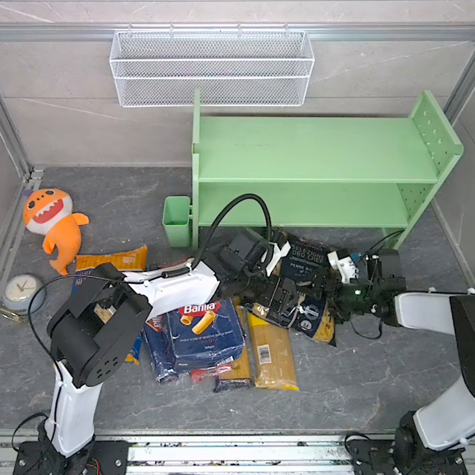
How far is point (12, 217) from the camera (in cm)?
117.7
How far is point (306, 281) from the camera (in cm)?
89.4
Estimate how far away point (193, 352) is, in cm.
77.6
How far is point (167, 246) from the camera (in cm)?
105.3
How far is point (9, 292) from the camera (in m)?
0.927
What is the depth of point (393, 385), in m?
0.844
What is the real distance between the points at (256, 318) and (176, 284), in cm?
35.7
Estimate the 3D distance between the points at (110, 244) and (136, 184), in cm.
21.4
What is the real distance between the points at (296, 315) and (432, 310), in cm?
30.0
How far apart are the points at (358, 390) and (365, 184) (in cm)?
48.1
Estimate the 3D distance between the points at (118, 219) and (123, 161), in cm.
23.3
